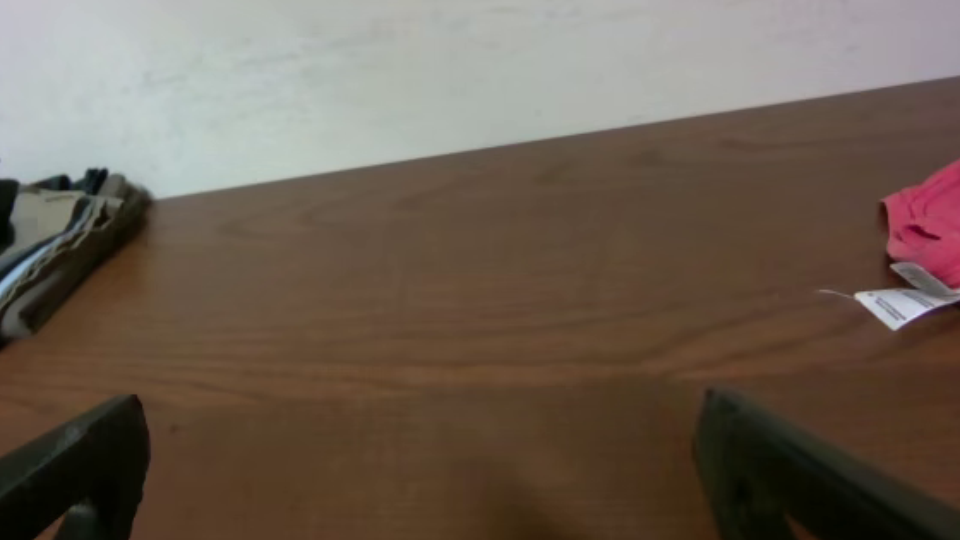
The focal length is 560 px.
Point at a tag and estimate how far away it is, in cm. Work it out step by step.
Pixel: (895, 304)
Edges: (897, 262), (920, 314)
Size in pixels = √((920 − 897)² + (314 − 262)²) = 57 px
Actual size ≈ 3.3 cm
Depth = focal length × actual size ÷ size in pixels = 560 × 3.3 ÷ 57 = 32.4 cm
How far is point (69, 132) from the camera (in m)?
0.66
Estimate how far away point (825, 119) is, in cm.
50.0
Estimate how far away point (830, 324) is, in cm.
30.4
